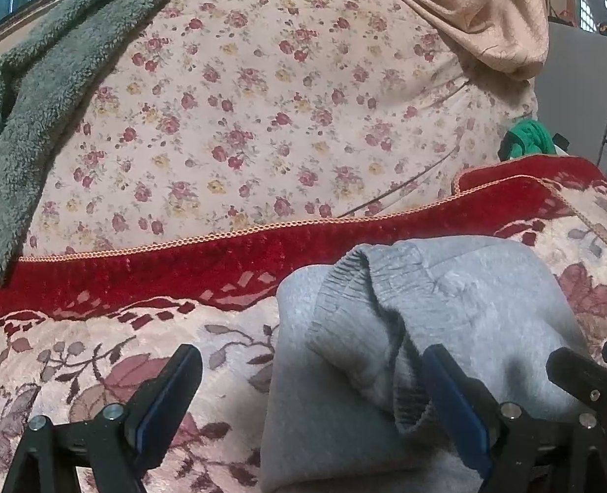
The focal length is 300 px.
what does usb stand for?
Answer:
universal serial bus
What is the distance between the grey sweatpants at (413, 327) and the green cloth at (531, 138), measured point to point? (in cm)
Answer:
roughly 63.8 centimeters
From this vantage point, how far off is the grey sweatpants at (413, 327)? (in cm)
Answer:
About 15.2 centimeters.
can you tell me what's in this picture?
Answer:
a folded grey garment sits on a patterned blanket, with a flowery sheet behind it and black gripper fingers along the bottom.
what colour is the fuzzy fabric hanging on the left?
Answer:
greyish green
Now determine: the spot at (110, 384) or the spot at (388, 308), which is farther from the camera?
Answer:
The spot at (110, 384) is farther.
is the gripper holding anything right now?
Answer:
it doesn't look like it's holding anything, its fingers are open.
